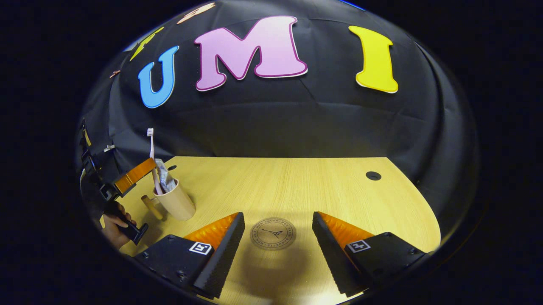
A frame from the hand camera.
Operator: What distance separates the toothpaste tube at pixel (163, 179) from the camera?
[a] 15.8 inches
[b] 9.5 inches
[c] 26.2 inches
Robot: b
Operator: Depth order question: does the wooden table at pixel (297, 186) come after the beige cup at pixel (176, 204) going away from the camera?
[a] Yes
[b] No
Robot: a
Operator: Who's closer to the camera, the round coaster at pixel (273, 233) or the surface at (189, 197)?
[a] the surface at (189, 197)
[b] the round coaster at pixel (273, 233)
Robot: b
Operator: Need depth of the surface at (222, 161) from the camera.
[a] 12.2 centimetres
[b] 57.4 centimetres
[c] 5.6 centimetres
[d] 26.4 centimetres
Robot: b
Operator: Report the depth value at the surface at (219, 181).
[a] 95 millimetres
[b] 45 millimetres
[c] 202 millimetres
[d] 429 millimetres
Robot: d
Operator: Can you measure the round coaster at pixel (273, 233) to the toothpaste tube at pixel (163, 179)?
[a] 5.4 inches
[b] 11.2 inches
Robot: b
